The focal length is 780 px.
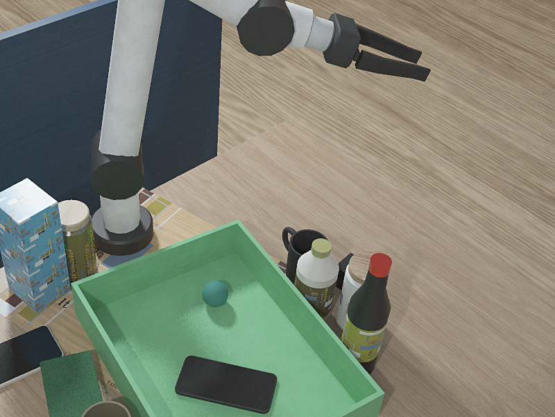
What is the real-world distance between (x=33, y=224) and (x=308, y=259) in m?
0.412

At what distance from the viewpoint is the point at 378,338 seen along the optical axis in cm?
115.0

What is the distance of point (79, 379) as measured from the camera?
113.1 centimetres

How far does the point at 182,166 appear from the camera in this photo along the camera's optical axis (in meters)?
1.913

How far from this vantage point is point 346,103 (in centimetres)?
291.4

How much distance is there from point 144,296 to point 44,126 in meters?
0.457

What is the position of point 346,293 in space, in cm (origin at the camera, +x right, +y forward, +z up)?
(10.7, 121.5, -13.2)

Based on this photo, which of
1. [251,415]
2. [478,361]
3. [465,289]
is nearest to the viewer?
[251,415]

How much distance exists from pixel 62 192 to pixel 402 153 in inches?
54.68

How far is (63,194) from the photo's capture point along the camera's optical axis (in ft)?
5.486

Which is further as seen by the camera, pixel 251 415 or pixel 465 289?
pixel 465 289

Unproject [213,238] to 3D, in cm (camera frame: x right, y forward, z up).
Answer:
(-10.8, 131.8, -5.1)

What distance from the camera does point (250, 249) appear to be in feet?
4.319

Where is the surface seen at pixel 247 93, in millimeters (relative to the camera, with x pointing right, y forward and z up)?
(-112, 2911, 427)

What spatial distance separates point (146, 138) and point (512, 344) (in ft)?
3.002

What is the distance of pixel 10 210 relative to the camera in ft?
3.709

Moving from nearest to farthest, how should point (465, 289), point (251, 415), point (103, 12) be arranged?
point (251, 415) → point (465, 289) → point (103, 12)

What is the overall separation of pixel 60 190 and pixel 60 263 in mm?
462

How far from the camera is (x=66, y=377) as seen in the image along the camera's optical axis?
1131 mm

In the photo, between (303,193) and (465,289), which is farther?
(303,193)

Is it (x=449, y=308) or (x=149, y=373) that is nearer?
(x=149, y=373)

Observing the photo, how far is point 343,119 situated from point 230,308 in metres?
1.661

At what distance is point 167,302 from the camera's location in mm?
1283
